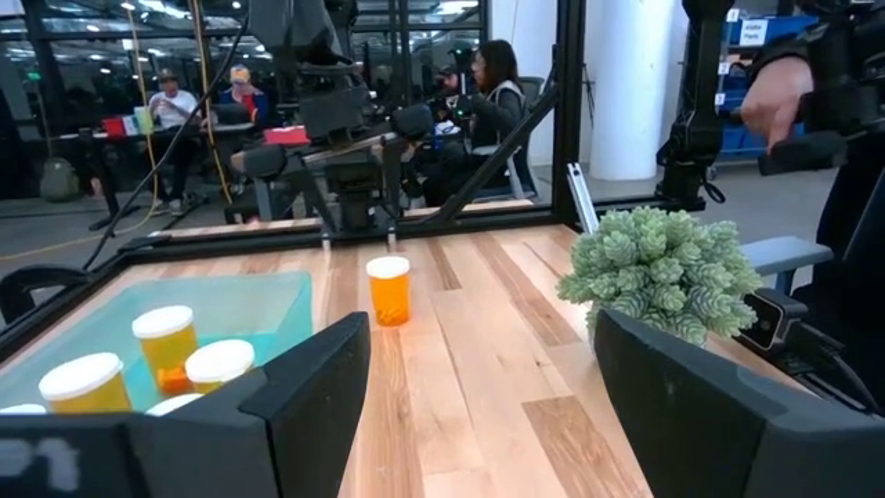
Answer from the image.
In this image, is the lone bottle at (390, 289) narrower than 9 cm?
Yes.
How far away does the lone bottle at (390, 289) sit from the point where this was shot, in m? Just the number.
0.47
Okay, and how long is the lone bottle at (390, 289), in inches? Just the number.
3
